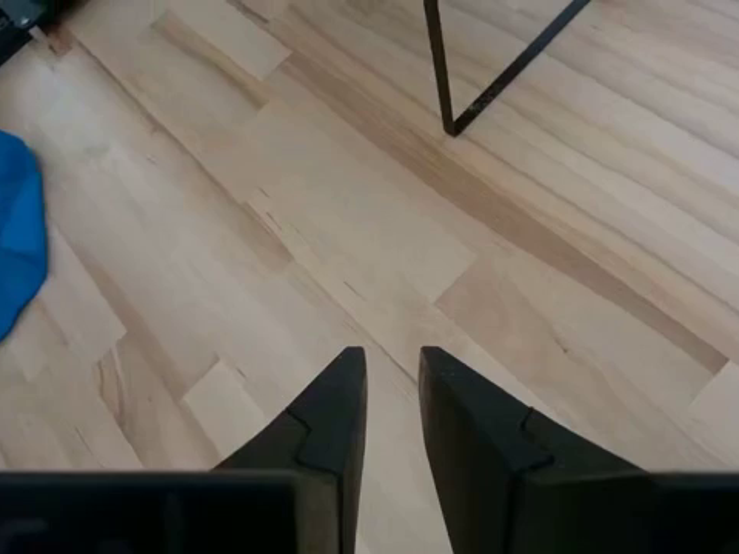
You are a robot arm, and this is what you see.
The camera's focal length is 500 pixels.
Question: Please compute the straight-line distance between the point at (x=33, y=186) and the point at (x=210, y=362).
[A] 28cm
[B] 9cm
[C] 16cm
Answer: A

Question: How far does the point at (x=259, y=105) lie from the point of view of this shot?
[A] 46cm
[B] 81cm
Answer: A

Question: is the point at (x=33, y=186) behind the point at (x=210, y=362) depth-wise
[A] No
[B] Yes
Answer: B

Question: Find the depth of the point at (x=433, y=382).
[A] 15cm
[B] 5cm
[C] 9cm
[D] 25cm
Answer: C

Question: Let me know the depth of the point at (x=545, y=25).
[A] 62cm
[B] 42cm
Answer: B

Question: Estimate the distance between the camera and the point at (x=705, y=154).
[A] 12cm
[B] 35cm
[C] 60cm
[D] 20cm
Answer: B

Question: From the camera, how far is the point at (x=0, y=256)?
[A] 46cm
[B] 91cm
Answer: A

